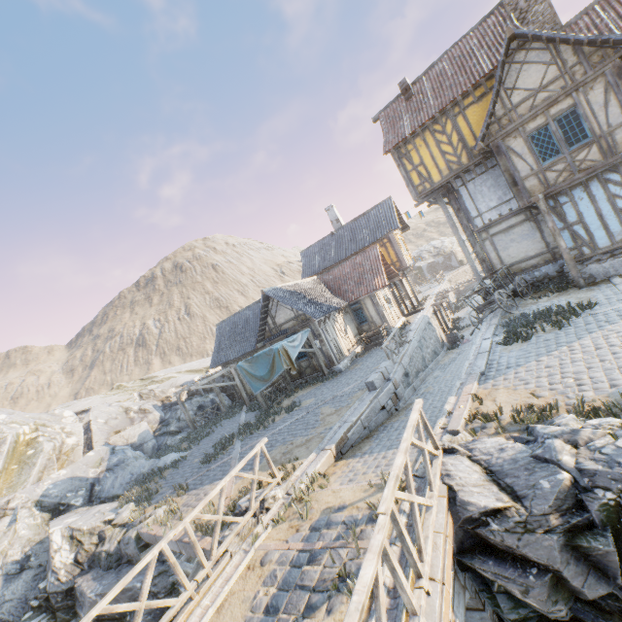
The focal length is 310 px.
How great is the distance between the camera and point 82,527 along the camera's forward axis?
11.1m

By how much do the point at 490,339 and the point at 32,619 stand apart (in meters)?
18.3

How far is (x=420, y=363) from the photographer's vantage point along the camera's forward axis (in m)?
16.9

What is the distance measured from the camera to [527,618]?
5.11m

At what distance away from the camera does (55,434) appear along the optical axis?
1850cm

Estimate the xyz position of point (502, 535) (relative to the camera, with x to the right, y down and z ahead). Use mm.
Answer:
(2792, 3272, 4523)

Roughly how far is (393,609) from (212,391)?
1011 inches

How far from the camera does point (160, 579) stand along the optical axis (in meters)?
9.18

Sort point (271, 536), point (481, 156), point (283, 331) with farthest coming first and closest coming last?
1. point (283, 331)
2. point (481, 156)
3. point (271, 536)

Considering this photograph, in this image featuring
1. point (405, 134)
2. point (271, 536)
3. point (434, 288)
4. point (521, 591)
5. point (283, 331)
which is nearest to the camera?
point (521, 591)

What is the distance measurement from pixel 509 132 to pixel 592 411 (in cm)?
1196

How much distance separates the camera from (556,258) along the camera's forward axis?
1474 centimetres

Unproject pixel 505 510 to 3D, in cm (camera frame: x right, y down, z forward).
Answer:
(292, 300, 466)

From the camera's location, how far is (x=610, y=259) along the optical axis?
39.3ft

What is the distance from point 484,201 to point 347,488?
1531 cm

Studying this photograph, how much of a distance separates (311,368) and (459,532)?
1450cm

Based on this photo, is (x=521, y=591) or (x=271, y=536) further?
(x=271, y=536)

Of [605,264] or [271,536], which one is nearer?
[271,536]

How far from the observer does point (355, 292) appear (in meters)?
22.4

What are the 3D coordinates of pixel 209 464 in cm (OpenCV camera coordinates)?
(-428, 645, 1311)

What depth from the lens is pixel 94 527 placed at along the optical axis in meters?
11.1

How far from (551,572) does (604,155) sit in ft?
44.4
